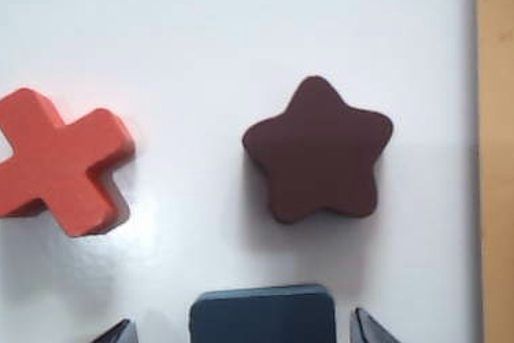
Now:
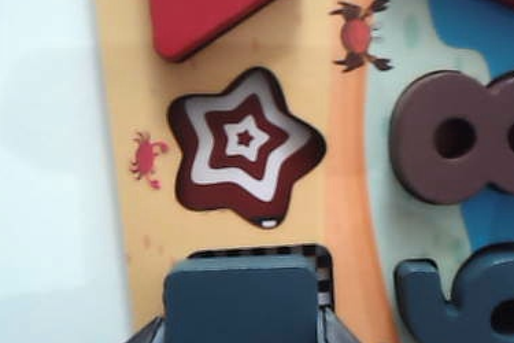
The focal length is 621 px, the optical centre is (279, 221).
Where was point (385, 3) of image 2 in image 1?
out of view
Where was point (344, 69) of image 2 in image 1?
out of view
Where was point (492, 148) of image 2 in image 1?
out of view
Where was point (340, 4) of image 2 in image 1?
out of view
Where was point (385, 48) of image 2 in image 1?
out of view
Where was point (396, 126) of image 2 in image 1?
out of view
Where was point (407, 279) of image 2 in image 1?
out of view
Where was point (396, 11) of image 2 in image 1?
out of view
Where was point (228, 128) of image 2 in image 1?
out of view
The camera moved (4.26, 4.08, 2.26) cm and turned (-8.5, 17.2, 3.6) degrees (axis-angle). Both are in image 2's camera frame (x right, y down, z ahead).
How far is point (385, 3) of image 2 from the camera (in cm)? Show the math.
Match in image 1: out of view, so can't triangulate
Depth by eye ≈ 13.6 cm
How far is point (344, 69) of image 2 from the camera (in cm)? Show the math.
Match in image 1: out of view, so can't triangulate
Depth by eye ≈ 13.8 cm
